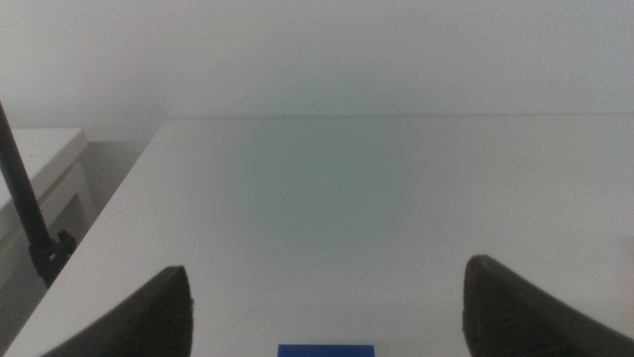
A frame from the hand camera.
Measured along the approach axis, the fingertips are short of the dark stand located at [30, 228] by thirty-one centimetres.
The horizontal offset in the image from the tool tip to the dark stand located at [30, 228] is twenty-nine centimetres left.
